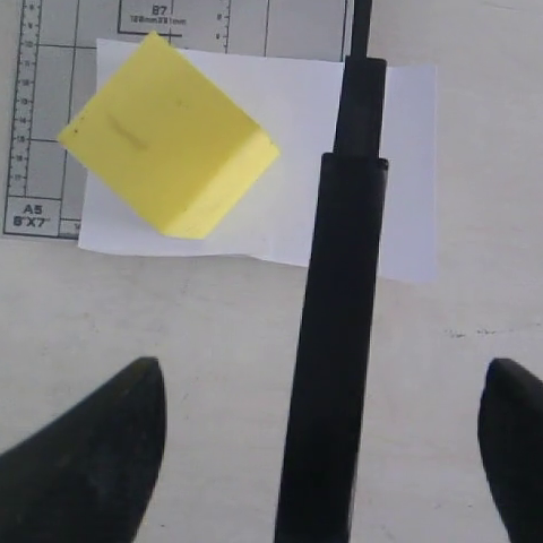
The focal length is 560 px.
Q: If the gripper traveled in a straight line from the camera to each object, which trip would be shorter, the yellow cube located at <166, 136> or the black cutter blade?
A: The black cutter blade
Q: If the yellow cube located at <166, 136> is to end up where the black cutter blade is now, must it go right or left in the camera view?
A: Right
Q: In the camera image, which one lacks the other on its right side: the yellow cube located at <166, 136> or the black cutter blade?
A: The black cutter blade
Q: In pixel coordinates where y counts downward from the top row, which of the yellow cube located at <166, 136> or the black cutter blade has the larger y value?
A: The black cutter blade
Q: Under the convention that brightness falls off with distance from the lens in a depth image, which object shows up more brightly, the black cutter blade or the yellow cube located at <166, 136>?
A: The black cutter blade
